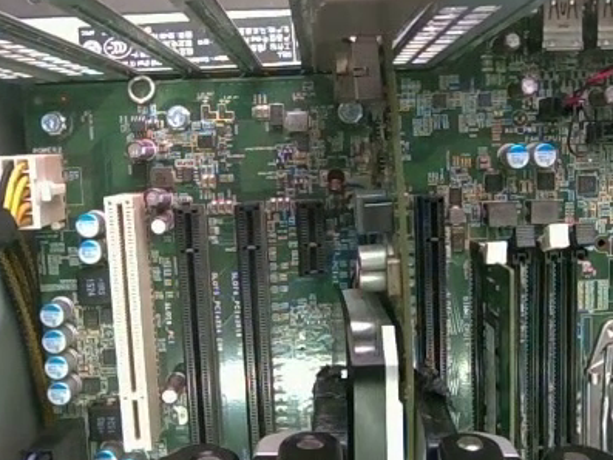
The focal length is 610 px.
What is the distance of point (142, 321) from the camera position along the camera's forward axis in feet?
0.677

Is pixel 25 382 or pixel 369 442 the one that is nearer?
pixel 369 442

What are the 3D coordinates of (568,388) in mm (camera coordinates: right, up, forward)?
(95, -57, 214)

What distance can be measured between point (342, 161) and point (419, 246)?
0.040m

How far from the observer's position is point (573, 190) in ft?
0.683

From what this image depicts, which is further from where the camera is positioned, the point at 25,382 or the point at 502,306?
the point at 25,382

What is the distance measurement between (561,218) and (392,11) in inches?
5.04

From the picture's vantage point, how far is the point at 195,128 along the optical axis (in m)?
0.209

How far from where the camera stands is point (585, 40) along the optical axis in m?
0.191

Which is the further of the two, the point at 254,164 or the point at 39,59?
the point at 254,164

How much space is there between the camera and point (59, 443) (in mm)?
204

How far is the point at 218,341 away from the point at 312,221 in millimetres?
54

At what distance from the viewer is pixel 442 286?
0.210m

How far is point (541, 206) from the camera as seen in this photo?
0.206 metres

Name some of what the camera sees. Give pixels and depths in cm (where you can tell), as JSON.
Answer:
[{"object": "gpu", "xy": [377, 371]}, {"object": "motherboard", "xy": [241, 156], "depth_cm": 21.0}]

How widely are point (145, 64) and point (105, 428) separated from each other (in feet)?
0.411

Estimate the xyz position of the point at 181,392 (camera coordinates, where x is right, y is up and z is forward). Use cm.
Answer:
(-4.3, -5.6, 21.6)

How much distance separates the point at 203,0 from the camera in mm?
107
